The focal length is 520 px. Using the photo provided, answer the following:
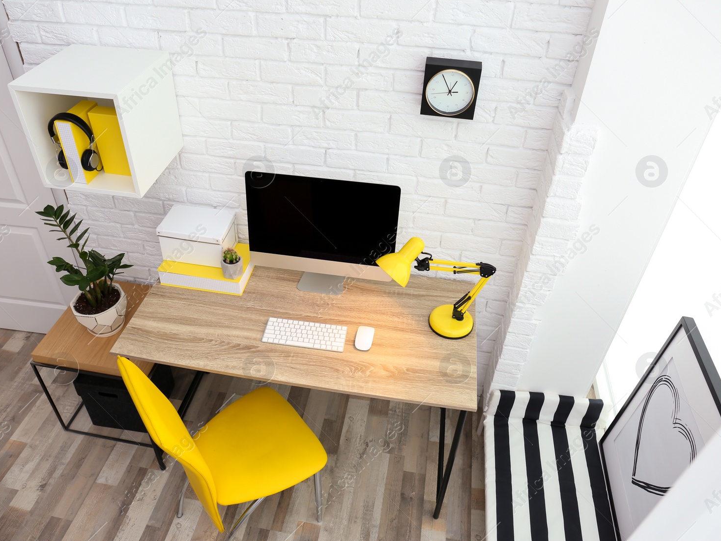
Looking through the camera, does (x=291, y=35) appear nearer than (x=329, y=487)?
Yes

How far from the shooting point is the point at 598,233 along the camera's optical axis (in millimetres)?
1932

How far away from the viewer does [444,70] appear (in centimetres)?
179

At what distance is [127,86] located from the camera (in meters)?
1.72

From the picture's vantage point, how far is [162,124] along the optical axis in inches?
77.6

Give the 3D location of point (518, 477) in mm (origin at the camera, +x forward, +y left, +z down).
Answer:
(2282, -686, 902)

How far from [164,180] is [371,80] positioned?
1.01 meters

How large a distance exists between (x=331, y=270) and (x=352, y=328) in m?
0.27

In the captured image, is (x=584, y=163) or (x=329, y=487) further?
(x=329, y=487)

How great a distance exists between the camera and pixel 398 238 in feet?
7.46

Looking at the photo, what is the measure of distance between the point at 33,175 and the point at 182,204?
77 centimetres

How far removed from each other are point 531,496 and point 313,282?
1294 millimetres

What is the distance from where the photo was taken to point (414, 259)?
1.93 meters

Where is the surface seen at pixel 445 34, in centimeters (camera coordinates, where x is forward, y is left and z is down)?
(178, -29, -80)

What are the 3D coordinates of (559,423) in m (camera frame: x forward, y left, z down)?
(2.46, -0.93, 0.72)

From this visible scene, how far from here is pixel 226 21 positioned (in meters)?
1.86

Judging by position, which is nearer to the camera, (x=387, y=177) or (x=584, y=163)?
(x=584, y=163)

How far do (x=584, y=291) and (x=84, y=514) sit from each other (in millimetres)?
2318

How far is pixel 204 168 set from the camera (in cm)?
222

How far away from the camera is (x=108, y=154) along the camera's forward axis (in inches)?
76.8

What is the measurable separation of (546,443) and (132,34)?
95.1 inches
